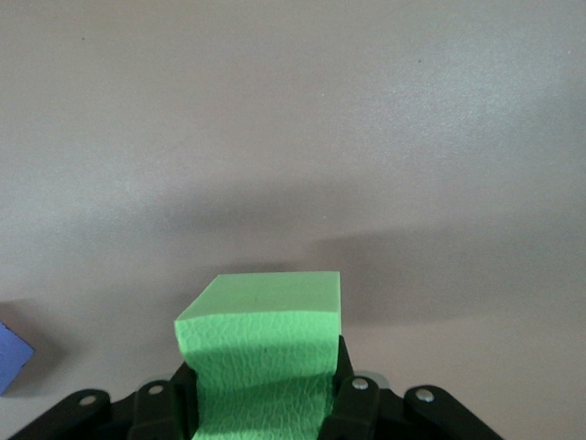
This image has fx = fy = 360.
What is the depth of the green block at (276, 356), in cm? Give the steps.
True size: about 5.4 cm
Opposite edges: (183, 356), (336, 356)
Size in the image = 336 - 183 = 153 px
Distance = focal length * true size / size in the image = 360 * 5.4 / 153 = 12.7 cm
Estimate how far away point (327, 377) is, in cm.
12.1
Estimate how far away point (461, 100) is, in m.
0.21
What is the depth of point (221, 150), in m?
0.24
